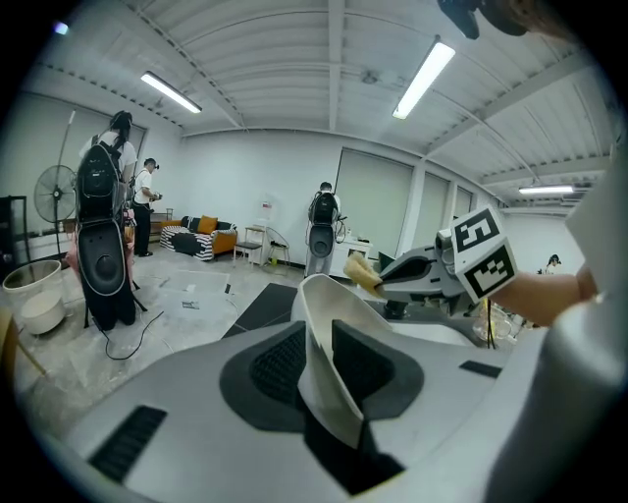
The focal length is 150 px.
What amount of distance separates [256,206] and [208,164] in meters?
1.701

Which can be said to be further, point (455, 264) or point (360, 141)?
point (360, 141)

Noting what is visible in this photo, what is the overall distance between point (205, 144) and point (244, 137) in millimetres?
1111

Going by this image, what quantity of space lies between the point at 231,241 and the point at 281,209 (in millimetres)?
1205

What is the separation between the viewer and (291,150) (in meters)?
2.611

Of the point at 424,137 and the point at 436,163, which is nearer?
the point at 424,137

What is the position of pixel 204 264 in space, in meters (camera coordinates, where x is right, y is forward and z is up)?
(-1.887, 2.118, -0.262)

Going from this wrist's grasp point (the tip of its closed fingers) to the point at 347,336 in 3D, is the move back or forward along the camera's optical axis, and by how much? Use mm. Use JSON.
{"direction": "back", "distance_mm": 37}

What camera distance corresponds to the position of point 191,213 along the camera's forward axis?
2.879m

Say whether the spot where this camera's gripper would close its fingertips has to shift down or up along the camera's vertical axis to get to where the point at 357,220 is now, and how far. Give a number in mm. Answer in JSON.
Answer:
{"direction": "up", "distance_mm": 619}

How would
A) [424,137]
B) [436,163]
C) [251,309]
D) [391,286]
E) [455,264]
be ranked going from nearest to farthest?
[455,264] → [391,286] → [251,309] → [424,137] → [436,163]

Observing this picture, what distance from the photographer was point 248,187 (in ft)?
9.022

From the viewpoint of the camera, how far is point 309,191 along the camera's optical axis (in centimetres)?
271.7

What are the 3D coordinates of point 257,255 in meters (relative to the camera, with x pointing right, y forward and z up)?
(-1.076, 2.541, -0.122)

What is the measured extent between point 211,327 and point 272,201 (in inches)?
91.81

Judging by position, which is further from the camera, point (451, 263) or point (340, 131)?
point (340, 131)

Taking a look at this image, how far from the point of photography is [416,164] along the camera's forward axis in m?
2.507

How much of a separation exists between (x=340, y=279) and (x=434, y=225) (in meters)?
2.383

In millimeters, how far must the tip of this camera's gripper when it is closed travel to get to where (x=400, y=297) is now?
141

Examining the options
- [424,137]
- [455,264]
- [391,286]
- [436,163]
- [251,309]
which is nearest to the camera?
[455,264]

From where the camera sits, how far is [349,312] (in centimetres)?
31.1

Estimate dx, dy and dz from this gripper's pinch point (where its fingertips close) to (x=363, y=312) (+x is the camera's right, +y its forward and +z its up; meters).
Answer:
(0.098, 0.208, -0.094)

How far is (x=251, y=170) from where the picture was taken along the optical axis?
2.697 metres

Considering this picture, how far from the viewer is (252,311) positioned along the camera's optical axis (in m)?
0.307

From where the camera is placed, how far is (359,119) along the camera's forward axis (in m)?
2.041

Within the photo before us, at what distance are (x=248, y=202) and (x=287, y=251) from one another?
50.82 inches

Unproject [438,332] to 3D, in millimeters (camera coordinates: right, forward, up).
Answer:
(355, 330, -246)
